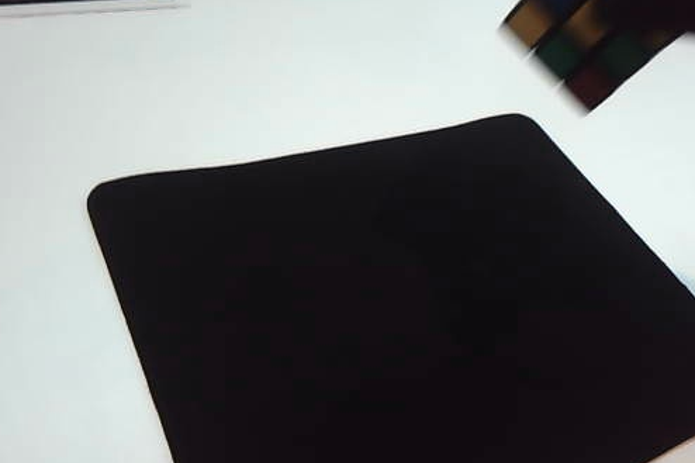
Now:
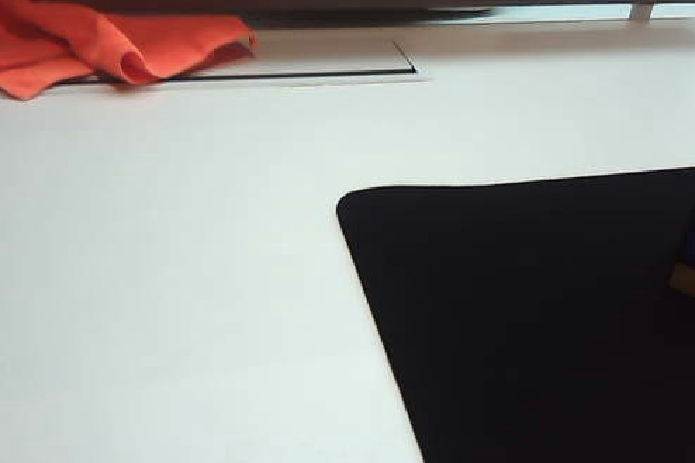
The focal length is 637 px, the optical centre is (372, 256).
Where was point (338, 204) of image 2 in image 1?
[88, 199]
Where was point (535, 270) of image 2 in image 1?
[284, 267]
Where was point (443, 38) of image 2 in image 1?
out of view
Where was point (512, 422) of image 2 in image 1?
[256, 436]
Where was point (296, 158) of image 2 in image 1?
[35, 133]
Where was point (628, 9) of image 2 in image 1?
out of view
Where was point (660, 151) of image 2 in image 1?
[405, 108]
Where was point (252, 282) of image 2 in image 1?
out of view
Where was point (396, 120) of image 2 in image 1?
[148, 70]
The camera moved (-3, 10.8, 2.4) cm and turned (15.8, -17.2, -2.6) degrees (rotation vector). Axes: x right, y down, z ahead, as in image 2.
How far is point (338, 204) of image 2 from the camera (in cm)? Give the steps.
Same point in image 1: (88, 199)
Lens distortion: small
Corrected for the turn = (88, 199) rotated by (-15.8, 17.2, 2.6) degrees = (294, 367)
Parallax in y = 367 - 204 = 163 px
Pixels from centre = 367 - 256 = 111 px
Depth = (focal length * move down - pixels from centre * move ahead) / parallax = (637 * 10.8 - 111 * 2.4) / 163 = (6879.6 - 266.4) / 163 = 6613.2 / 163 = 40.6 cm
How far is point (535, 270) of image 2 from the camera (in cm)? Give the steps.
Same point in image 1: (284, 267)
Lens distortion: small
Corrected for the turn = (284, 267) rotated by (-15.8, 17.2, 2.6) degrees = (474, 450)
Parallax in y = 450 - 270 = 180 px
Pixels from centre = 450 - 256 = 194 px
Depth = (focal length * move down - pixels from centre * move ahead) / parallax = (637 * 10.8 - 194 * 2.4) / 180 = (6879.6 - 465.6) / 180 = 6414 / 180 = 35.6 cm
